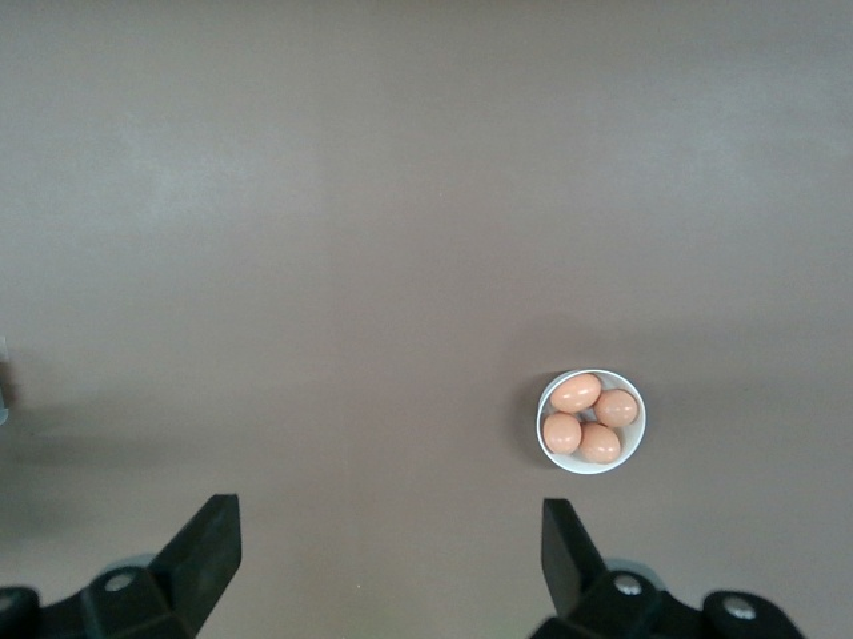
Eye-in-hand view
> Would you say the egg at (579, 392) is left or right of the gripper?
Right
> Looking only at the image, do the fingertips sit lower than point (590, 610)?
No
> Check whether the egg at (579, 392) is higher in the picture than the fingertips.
Yes
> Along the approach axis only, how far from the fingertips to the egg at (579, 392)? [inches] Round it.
15in
